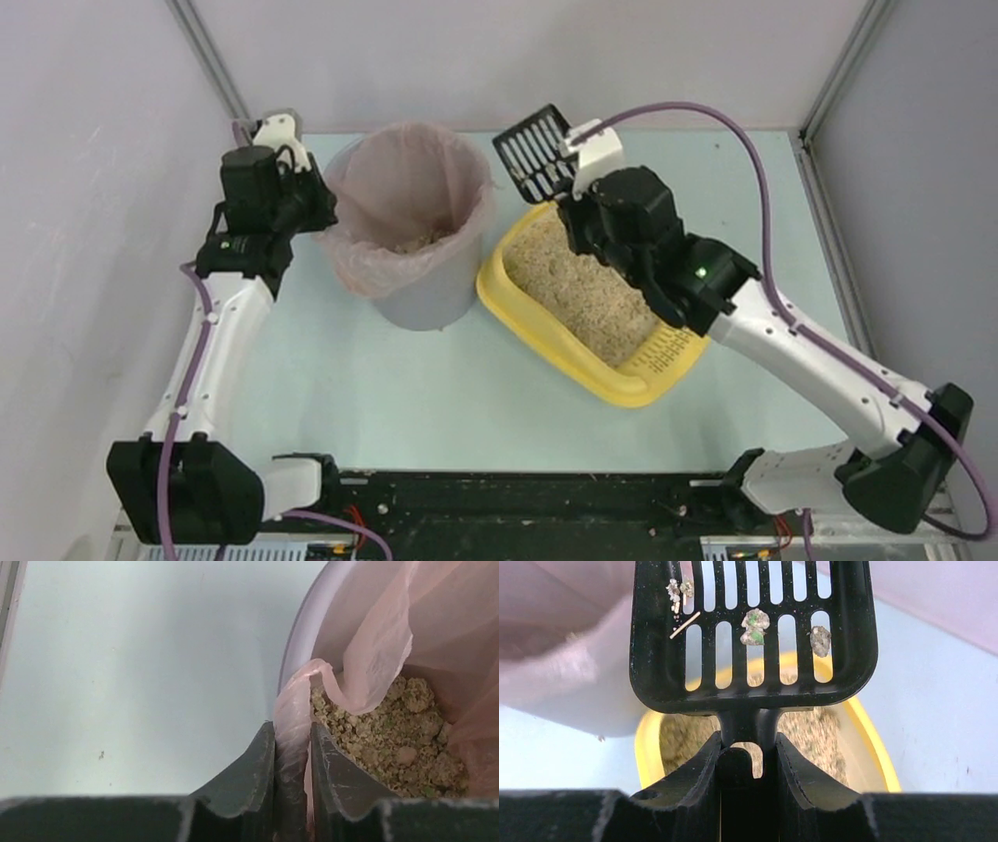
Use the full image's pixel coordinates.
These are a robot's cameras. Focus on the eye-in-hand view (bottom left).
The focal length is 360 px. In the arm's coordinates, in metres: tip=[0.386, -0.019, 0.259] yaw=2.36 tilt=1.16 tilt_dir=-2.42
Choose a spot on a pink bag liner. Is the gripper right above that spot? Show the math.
Pink bag liner: at (484, 596)
Spot straight below the gripper: (295, 725)
Gap right in the picture ≈ 0.108 m
Gap up in the picture ≈ 0.076 m
Picture right, in the arm's axes = (cos(yaw), sin(yaw)) = (cos(2.36), sin(2.36)) = (-0.710, 0.704)
Picture up, in the arm's axes = (-sin(yaw), cos(yaw)) = (-0.704, -0.710)
Move = gap right × picture right + gap up × picture up = 0.108 × (-0.710, 0.704) + 0.076 × (-0.704, -0.710) = (-0.130, 0.022) m
Goal = tip + move = (0.386, -0.019) + (-0.130, 0.022) = (0.256, 0.003) m
Distance to move = √((-0.130)² + 0.022²) = 0.132 m
Lined up (within 0.02 m)? 0.132 ≥ 0.02, so no
